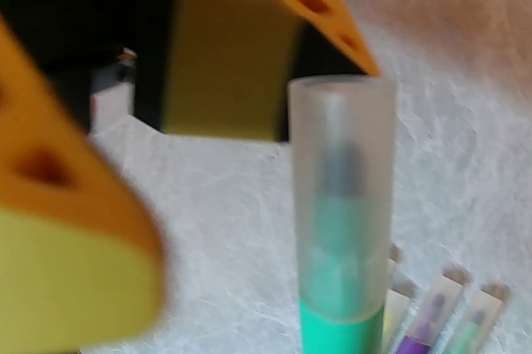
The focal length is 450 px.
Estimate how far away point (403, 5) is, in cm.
30.9
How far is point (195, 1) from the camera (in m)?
0.096
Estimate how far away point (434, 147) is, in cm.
25.7
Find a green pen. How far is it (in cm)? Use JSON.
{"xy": [484, 307], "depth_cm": 20.5}
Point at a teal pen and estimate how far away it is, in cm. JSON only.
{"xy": [340, 118], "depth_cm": 5.5}
